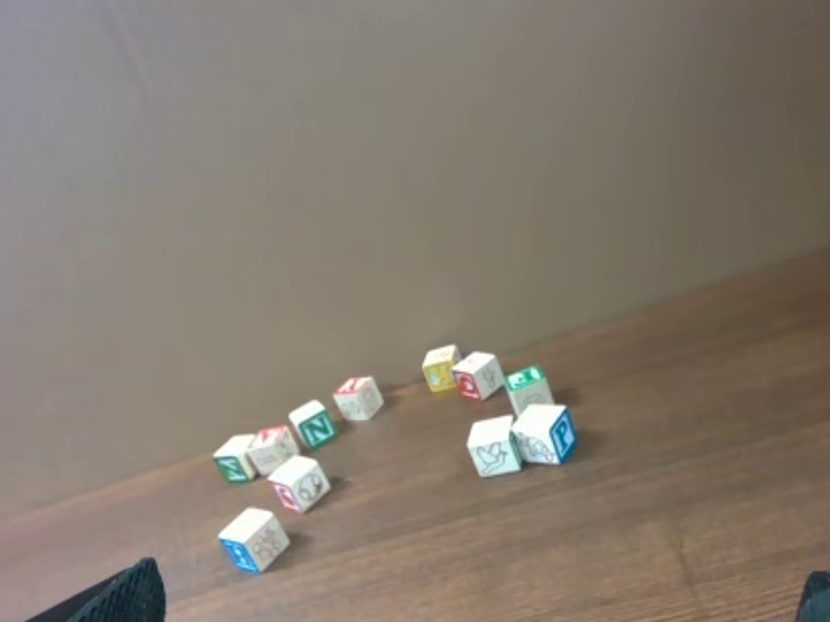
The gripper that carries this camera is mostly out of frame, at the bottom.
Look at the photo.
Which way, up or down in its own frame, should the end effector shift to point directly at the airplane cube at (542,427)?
Down
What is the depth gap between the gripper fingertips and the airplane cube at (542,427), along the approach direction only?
12.1 inches
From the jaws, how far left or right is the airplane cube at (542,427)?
1.5 inches to the right
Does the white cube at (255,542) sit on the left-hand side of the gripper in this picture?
Yes
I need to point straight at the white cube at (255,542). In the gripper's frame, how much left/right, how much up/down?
6.1 inches to the left, 8.9 inches down
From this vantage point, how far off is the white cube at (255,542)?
17.5 inches
